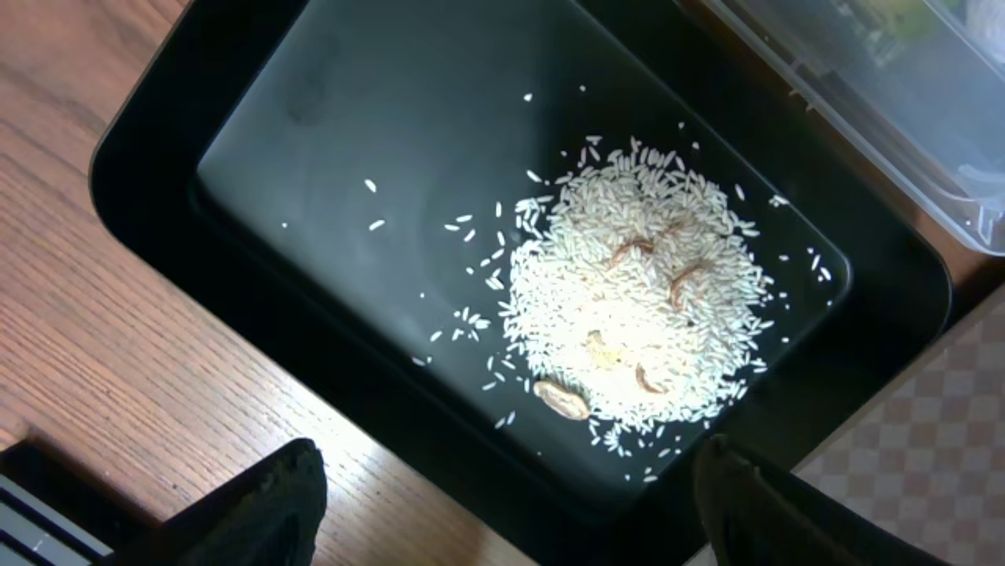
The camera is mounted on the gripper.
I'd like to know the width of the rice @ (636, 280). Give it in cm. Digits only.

12.2

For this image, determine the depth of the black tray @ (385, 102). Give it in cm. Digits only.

20.7

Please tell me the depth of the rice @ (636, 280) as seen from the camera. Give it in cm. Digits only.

21.3

